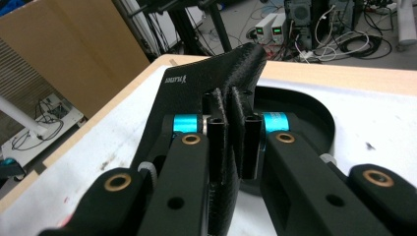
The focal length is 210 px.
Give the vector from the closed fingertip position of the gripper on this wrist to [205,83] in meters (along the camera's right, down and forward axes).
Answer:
(-0.011, -0.027, 0.018)

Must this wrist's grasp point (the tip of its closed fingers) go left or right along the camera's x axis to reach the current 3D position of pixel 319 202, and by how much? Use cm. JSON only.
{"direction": "right", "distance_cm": 1.7}

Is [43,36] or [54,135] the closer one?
[43,36]

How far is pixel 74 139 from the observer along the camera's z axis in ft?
1.663

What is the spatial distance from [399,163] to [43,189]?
55.5 centimetres

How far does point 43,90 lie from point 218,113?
2485 millimetres

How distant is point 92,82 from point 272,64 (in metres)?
1.674

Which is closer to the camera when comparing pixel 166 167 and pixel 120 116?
pixel 166 167

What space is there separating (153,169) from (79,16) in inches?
72.28

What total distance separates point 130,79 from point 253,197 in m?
1.852

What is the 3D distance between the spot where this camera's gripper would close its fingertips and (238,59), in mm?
47

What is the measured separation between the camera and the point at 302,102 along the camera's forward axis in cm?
29.6

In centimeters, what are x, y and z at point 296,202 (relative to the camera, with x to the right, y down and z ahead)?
(2.4, 2.3, 5.7)

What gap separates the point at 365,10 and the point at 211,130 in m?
1.909

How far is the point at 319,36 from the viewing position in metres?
1.402

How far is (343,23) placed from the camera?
53.61 inches

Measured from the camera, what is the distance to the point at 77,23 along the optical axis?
150.6cm

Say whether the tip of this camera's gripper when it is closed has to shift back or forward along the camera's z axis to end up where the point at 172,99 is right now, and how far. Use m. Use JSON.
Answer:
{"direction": "forward", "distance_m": 0.025}

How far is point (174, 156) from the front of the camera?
0.220 feet

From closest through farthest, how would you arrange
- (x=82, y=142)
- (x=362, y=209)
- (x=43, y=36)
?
(x=362, y=209), (x=82, y=142), (x=43, y=36)

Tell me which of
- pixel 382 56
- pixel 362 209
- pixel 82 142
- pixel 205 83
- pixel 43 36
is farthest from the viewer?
pixel 43 36

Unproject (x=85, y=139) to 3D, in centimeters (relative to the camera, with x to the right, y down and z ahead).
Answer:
(-27.2, 5.0, 46.9)

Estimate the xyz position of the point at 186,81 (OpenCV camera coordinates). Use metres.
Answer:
(-0.015, -0.024, 0.143)

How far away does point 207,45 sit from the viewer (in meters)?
2.008

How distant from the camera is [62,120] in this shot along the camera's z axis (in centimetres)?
194.5

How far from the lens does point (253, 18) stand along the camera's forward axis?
7.116ft
